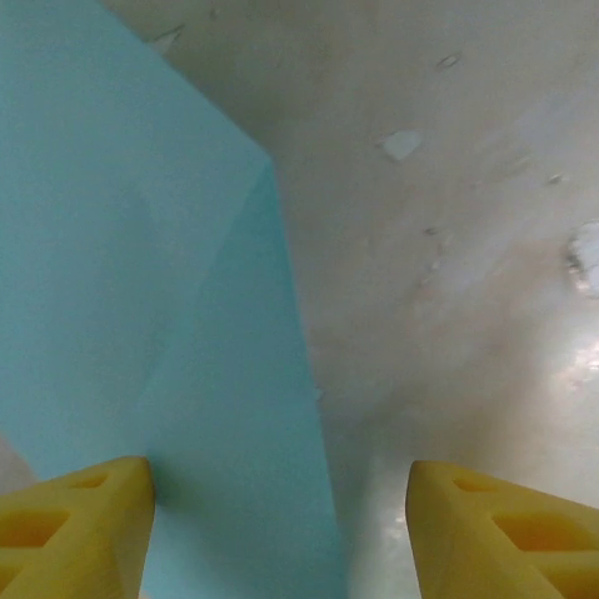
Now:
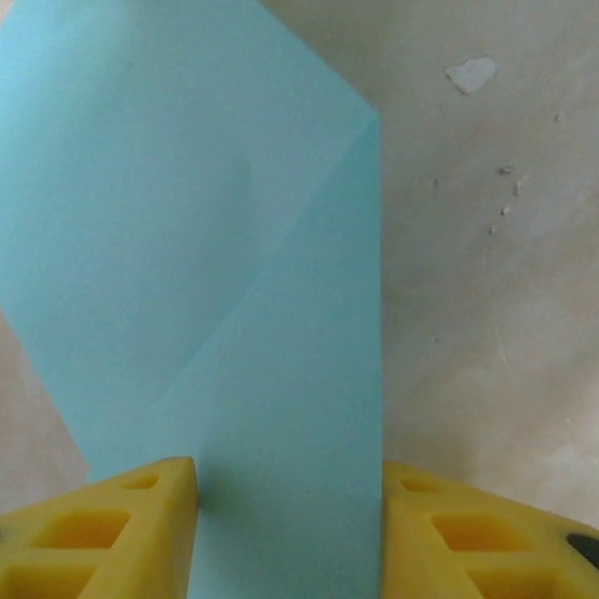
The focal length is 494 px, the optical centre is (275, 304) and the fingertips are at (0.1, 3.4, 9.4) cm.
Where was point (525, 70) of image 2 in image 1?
[445, 143]
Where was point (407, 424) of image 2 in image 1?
[354, 458]
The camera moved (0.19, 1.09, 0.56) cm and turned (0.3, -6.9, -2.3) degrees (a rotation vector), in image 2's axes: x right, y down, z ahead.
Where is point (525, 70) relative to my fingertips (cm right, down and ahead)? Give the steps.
Match in image 1: (445, 143)
Lens distortion: small
Corrected for the turn = (445, 143) rotated by (-0.3, 6.9, 2.3) degrees = (521, 146)
Disparity in y = 146 - 70 = 76 px
Pixels from centre = 146 - 304 = -158 px
Depth = (focal length * move down - pixels from centre * move ahead) / disparity = (494 * 1.09 - (-158) * 0.56) / 76 = (538.46 - (-88.48)) / 76 = 626.94 / 76 = 8.2 cm
Right of the camera = (x - centre x) * depth / focal length = (525 - 275) * 8.2 / 494 = 4.1 cm
Down from the camera = (y - centre y) * depth / focal length = (70 - 304) * 8.2 / 494 = -3.9 cm
Offset = (right, down, depth) - fingertips = (4.1, -3.9, 8.2) - (0.1, 3.4, 9.4) = (4.0, -7.3, -1.2) cm
If I closed now, would that point be between the fingertips? no
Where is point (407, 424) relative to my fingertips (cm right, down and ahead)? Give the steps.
Match in image 1: (354, 458)
Lens distortion: small
Corrected for the turn = (354, 458) rotated by (-0.3, 6.9, 2.3) degrees = (410, 469)
Disparity in y = 469 - 424 = 45 px
Pixels from centre = 469 - 304 = 165 px
Depth = (focal length * move down - pixels from centre * move ahead) / disparity = (494 * 1.09 - 165 * 0.56) / 45 = (538.46 - 92.4) / 45 = 446.06 / 45 = 9.9 cm
Right of the camera = (x - centre x) * depth / focal length = (407 - 275) * 9.9 / 494 = 2.6 cm
Down from the camera = (y - centre y) * depth / focal length = (424 - 304) * 9.9 / 494 = 2.4 cm
Offset = (right, down, depth) - fingertips = (2.6, 2.4, 9.9) - (0.1, 3.4, 9.4) = (2.5, -1.0, 0.5) cm
If I closed now, would that point be between the fingertips? maybe
